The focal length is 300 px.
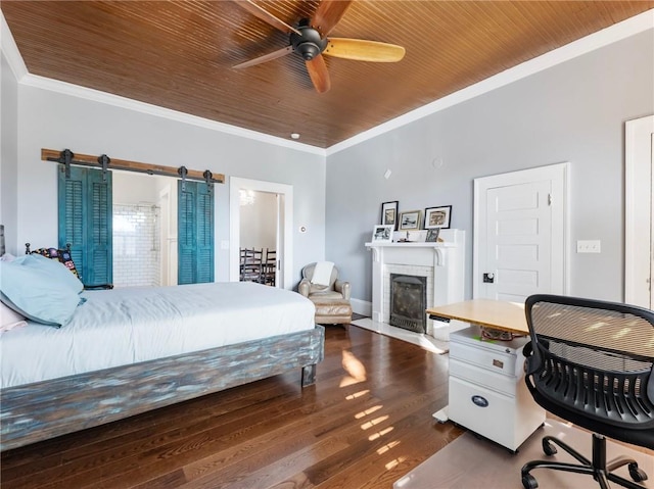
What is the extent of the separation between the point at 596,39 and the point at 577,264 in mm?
2040

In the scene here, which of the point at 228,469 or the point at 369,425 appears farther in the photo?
the point at 369,425

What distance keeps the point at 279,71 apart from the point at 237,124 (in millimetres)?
1728

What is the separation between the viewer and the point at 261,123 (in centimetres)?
462

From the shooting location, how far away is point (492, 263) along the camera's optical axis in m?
3.44

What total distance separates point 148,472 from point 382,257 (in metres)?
3.65

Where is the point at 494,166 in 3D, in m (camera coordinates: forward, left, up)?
(3.43, -1.93, 0.90)

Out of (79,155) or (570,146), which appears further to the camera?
(79,155)

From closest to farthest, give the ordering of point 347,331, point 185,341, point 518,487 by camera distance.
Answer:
point 518,487, point 185,341, point 347,331

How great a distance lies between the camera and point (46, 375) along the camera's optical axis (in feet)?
4.99

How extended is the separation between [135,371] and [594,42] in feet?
14.7

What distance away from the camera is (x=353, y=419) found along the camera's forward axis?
6.77 ft

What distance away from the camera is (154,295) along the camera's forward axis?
242cm

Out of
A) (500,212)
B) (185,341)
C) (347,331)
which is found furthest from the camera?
(347,331)

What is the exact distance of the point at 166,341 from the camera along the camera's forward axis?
1.87 m

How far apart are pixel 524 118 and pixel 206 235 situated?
170 inches

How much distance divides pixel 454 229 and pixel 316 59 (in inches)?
99.1

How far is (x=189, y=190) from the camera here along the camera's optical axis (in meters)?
4.36

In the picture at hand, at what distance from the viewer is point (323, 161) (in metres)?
5.95

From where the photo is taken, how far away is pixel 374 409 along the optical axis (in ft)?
7.18

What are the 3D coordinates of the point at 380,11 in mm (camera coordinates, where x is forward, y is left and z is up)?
(2391, -432, 1876)

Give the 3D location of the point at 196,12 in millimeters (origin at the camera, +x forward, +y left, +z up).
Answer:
(2387, 1047, 1865)

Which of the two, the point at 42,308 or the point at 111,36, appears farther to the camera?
the point at 111,36
